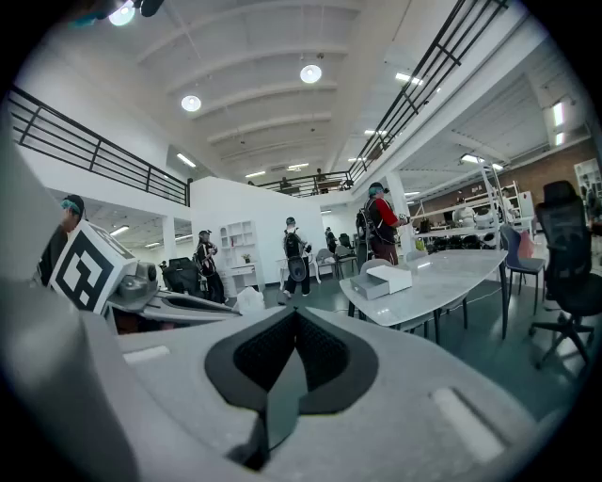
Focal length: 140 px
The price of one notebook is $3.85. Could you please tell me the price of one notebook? It is $3.85.
What distance is there between the box at <386, 280> and the spot at <375, 147>? Use feet. Straight line: 14.2 ft.
Relative to the camera, is the box at <386, 280> farther off than the spot at <229, 195>? (yes/no) No
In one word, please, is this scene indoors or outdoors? Indoors
What's farther from the viewpoint: the spot at <335, 181> or the spot at <375, 147>? That's the spot at <335, 181>.
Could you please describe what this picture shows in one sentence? A wide-angle view past a gripper shows a large, bright room with a high ceiling, where several people stand among tables, chairs and shelves, with railings along an upper level.
